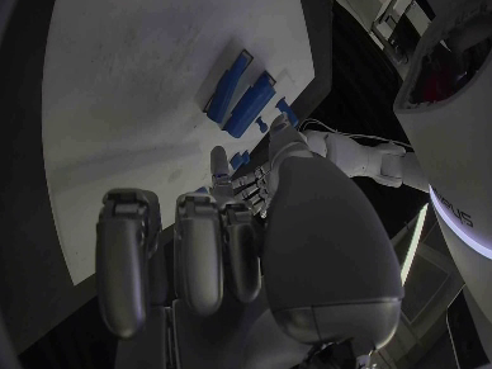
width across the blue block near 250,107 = 2.3 cm.
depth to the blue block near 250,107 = 16.1 cm.
